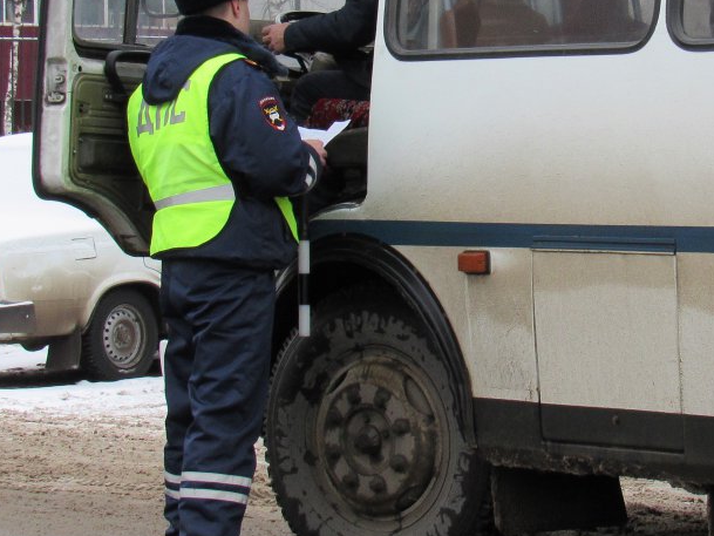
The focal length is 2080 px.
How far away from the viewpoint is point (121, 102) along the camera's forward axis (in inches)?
281

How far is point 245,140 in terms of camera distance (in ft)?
21.5

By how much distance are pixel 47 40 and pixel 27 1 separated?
36221mm

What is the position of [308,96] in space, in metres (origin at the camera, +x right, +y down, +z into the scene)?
(-0.17, -0.59, 7.25)

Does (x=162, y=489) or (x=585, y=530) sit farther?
(x=162, y=489)

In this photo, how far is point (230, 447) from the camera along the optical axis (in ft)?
22.0

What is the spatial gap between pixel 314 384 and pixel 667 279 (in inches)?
62.5

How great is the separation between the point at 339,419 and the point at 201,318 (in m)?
0.65

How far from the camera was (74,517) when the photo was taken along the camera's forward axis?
8482mm

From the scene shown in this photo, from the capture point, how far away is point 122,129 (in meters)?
7.18

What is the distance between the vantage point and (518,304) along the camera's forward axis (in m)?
6.39

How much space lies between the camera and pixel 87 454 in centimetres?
1041

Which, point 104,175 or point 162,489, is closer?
point 104,175

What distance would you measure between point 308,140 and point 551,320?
3.83 ft

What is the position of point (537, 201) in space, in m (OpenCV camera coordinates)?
(0.55, -0.20, 6.28)

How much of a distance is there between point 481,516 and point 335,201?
1155 mm

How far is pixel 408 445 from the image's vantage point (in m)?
6.87

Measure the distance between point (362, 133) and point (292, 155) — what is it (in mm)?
448

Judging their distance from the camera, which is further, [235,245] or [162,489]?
[162,489]

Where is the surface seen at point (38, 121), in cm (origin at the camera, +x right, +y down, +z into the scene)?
(-105, -48, 695)

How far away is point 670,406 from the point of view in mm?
6037
